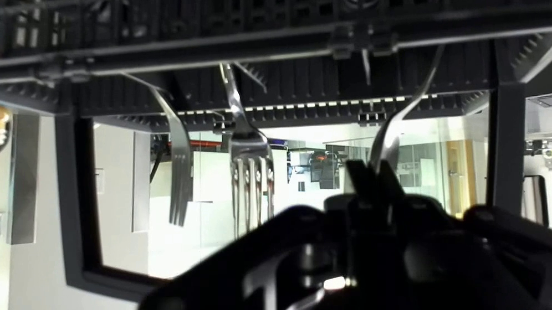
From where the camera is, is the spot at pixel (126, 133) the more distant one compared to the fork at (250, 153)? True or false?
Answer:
True.
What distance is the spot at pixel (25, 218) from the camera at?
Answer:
About 179.7 centimeters.
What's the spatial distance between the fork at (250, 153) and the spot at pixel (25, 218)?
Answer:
About 192.4 centimeters.
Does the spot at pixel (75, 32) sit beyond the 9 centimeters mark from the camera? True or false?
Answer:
True.
